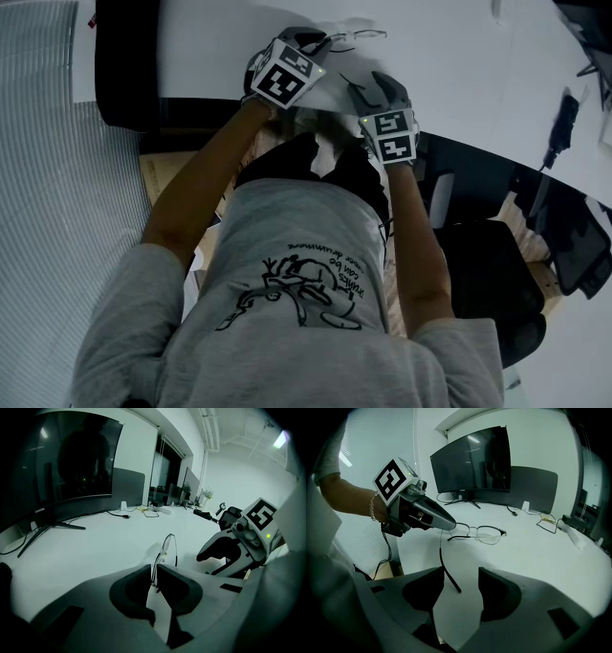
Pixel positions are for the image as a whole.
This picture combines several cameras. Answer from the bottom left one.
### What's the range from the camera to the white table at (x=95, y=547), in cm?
17.0 cm

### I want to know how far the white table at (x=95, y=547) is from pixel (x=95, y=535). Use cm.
5.8 cm

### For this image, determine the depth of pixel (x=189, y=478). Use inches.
28.1 in

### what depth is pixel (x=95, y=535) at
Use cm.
20.7 cm

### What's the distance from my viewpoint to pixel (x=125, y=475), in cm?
35.9 cm

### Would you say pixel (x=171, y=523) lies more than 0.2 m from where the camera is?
yes

